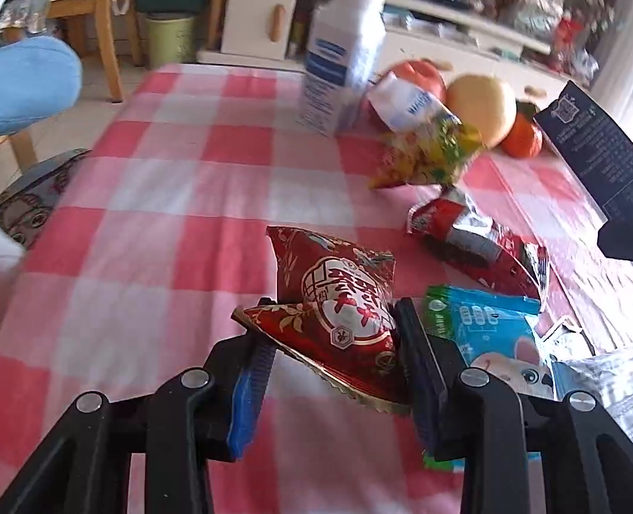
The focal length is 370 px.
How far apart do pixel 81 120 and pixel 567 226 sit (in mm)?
1349

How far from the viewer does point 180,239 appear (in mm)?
211

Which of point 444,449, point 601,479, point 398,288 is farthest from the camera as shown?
point 398,288

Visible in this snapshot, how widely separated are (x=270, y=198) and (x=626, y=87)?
1.926m

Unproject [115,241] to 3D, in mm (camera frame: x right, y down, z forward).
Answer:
(-123, -6, 200)

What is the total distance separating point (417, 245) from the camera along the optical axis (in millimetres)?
241

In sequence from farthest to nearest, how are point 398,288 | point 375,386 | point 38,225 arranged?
point 38,225
point 398,288
point 375,386

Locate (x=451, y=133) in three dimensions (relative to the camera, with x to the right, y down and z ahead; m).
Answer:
(0.096, -0.087, 0.240)

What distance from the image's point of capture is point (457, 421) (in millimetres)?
69

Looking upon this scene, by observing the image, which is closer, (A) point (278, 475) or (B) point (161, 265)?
(A) point (278, 475)

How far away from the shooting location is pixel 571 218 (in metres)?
0.301

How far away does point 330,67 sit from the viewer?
0.866 ft

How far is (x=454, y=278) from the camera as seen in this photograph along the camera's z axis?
0.743 ft

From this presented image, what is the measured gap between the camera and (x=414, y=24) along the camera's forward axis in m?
1.169

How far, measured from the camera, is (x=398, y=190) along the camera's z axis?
0.912 ft

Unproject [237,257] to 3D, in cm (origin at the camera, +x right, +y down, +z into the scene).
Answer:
(-4.6, 0.0, 21.0)

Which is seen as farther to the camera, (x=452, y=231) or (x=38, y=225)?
(x=38, y=225)

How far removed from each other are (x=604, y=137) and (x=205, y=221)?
233 mm

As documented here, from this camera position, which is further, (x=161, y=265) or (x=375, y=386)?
(x=161, y=265)

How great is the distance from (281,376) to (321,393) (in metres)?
0.021

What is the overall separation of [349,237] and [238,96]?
20.5 cm

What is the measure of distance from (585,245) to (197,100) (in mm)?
398

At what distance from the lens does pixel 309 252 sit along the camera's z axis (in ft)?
0.363
